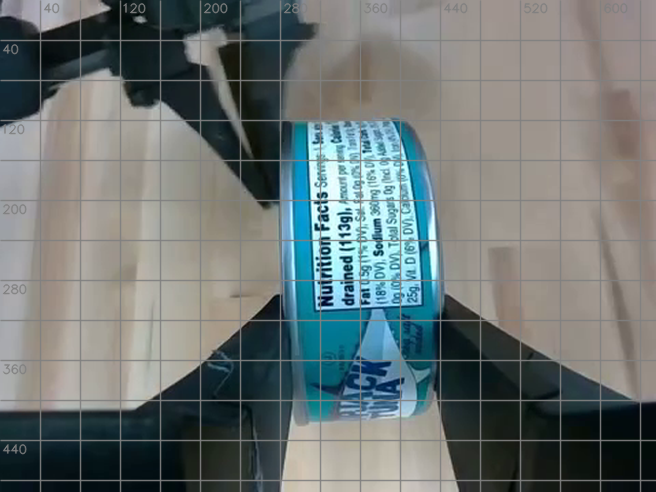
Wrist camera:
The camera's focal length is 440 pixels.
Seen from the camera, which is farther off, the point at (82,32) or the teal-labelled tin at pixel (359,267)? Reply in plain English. The point at (82,32) is the farther one.
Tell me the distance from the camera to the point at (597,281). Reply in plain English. The camera is 17.6 centimeters from the point at (597,281).
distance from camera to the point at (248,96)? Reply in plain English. Estimated at 17.6 centimeters.
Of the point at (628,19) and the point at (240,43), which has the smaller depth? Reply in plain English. The point at (240,43) is in front.
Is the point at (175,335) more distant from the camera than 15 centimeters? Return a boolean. true
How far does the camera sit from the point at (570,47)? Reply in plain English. The camera is 20.2 centimeters from the point at (570,47).
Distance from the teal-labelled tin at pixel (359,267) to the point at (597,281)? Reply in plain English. It's about 13.4 centimeters.
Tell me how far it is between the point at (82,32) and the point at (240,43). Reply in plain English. approx 5.4 centimeters
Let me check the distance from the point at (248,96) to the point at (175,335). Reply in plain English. About 12.2 centimeters, straight-line.
